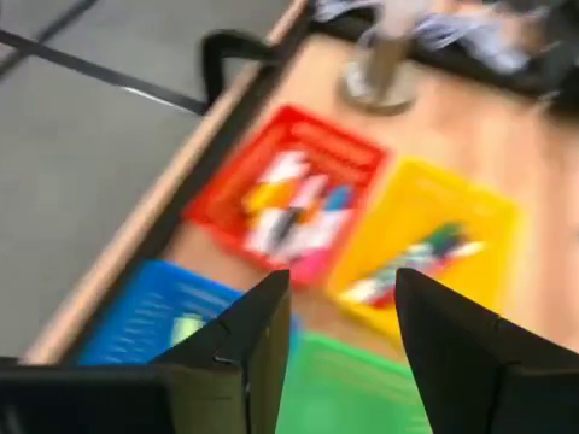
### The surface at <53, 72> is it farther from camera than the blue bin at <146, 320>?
yes

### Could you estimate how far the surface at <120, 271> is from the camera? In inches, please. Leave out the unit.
12.7

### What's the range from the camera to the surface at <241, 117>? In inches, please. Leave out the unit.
16.5

